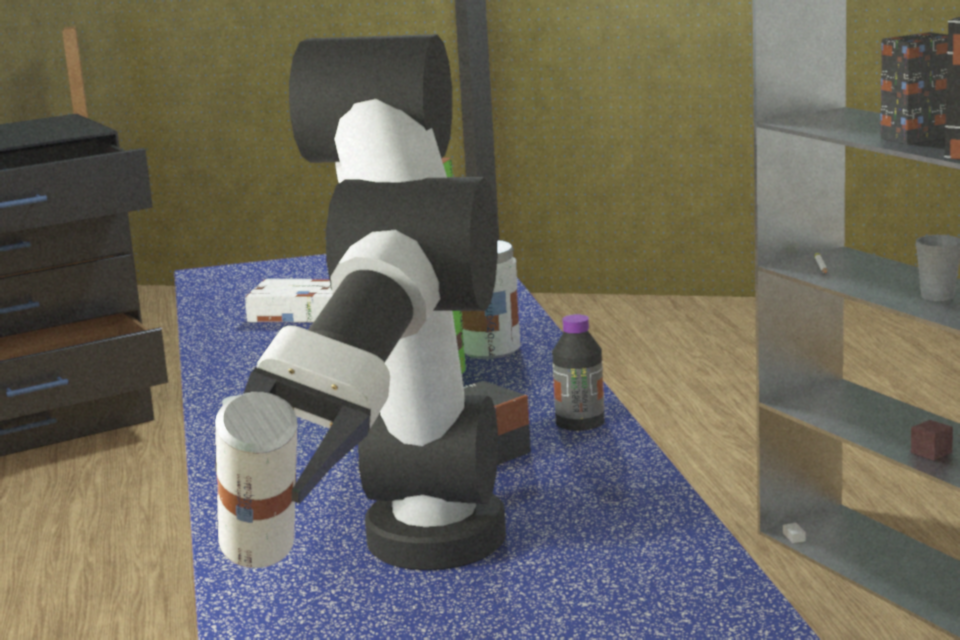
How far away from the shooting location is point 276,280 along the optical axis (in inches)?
95.57

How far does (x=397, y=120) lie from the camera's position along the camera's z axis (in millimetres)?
1315

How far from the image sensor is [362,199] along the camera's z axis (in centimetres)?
126.1

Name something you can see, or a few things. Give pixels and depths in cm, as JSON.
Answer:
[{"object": "bottle", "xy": [578, 377], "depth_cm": 185.3}]

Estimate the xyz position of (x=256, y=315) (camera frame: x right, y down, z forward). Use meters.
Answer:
(-0.328, -0.007, 2.360)

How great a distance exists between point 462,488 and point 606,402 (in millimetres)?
461

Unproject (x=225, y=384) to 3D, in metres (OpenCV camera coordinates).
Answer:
(-0.333, 0.084, 2.105)

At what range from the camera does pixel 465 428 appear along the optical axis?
152.6cm

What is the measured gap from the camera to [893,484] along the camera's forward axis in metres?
3.19

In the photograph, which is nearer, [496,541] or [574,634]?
[574,634]

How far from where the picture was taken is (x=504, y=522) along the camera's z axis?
1593 mm

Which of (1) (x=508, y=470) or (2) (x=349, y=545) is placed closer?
(2) (x=349, y=545)

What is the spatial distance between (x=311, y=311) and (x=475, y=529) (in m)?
0.85

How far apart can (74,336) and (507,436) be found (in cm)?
223.9

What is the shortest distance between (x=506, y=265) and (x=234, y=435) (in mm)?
1088

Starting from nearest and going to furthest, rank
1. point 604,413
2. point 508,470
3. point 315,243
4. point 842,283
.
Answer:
1. point 508,470
2. point 604,413
3. point 842,283
4. point 315,243

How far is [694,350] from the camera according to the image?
4.04 metres

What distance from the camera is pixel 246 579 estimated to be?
1554 millimetres
